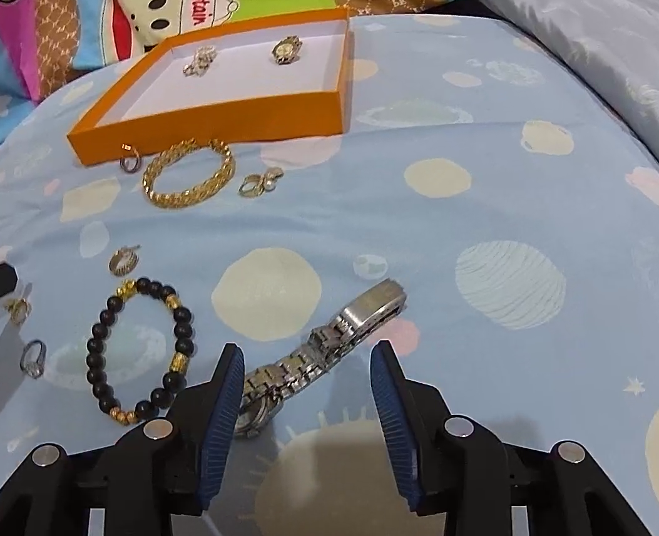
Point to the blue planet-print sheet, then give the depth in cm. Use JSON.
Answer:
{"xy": [523, 188], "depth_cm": 18.2}

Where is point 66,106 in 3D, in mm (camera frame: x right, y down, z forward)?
(-320, -198, 364)

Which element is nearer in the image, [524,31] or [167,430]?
[167,430]

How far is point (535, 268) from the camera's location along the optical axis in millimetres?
153

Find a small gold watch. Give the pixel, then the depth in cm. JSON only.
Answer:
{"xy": [286, 51], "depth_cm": 31.0}

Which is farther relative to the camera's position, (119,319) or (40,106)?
(40,106)

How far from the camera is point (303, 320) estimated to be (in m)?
0.154

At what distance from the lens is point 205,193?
20.8 cm

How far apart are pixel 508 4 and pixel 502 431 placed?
429 mm

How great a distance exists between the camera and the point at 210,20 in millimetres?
449

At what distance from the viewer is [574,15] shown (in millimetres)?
274

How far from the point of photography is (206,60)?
33.6 centimetres

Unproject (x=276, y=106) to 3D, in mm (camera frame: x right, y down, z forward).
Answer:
(-30, -95, 212)

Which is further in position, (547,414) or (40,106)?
(40,106)

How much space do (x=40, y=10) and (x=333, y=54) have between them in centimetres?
58.6

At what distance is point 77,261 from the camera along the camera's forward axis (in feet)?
0.636

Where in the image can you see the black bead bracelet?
[142,349]

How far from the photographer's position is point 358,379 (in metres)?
0.136

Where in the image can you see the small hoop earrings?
(257, 183)

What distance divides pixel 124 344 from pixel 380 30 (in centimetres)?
36.8

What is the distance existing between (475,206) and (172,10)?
0.510 metres
